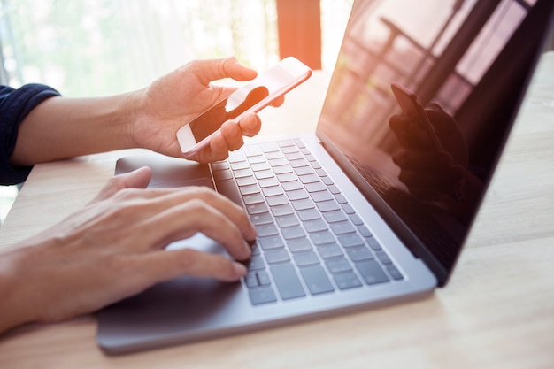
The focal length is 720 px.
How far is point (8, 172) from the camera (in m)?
0.97
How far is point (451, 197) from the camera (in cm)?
68.9
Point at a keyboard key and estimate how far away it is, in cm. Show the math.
Location: (287, 281)
Opposite edges: (277, 265), (296, 296)
Span in the image = sqrt((296 - 277)^2 + (296 - 265)^2) = 36 px
True span: about 3.6 cm
Depth = focal length * true span / span in the image = 720 * 3.6 / 36 = 72.0 cm
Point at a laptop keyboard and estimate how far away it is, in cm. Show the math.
Location: (298, 226)
Opposite edges: (236, 151), (351, 288)
Span in the image = sqrt((351 - 236)^2 + (288 - 151)^2) = 179 px
True span: about 18.9 cm
Depth = focal length * true span / span in the image = 720 * 18.9 / 179 = 76.0 cm
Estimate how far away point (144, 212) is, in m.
0.71
